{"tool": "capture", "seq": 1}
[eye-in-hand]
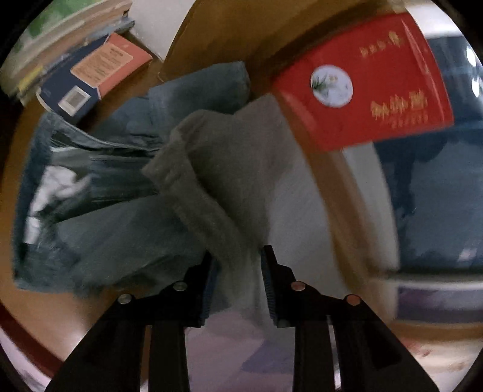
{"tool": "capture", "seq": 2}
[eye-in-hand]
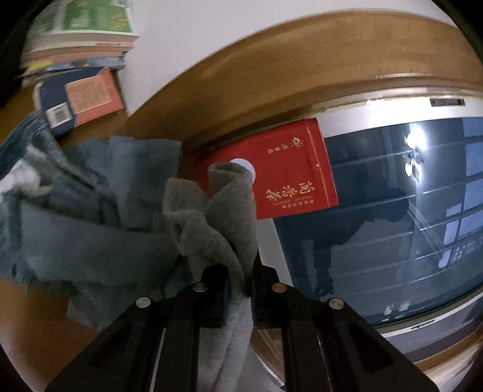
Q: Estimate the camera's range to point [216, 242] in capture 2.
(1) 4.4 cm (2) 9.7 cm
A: 2
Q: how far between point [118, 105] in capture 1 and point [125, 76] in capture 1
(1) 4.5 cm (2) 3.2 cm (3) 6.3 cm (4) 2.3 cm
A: 1
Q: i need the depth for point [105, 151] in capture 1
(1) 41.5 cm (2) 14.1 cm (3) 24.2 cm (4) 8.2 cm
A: 2
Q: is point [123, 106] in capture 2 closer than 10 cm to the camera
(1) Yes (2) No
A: 2
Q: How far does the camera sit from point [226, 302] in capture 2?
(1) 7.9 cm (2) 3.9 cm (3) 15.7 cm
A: 1
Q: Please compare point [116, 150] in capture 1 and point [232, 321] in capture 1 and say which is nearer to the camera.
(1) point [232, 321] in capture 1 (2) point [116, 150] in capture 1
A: 2
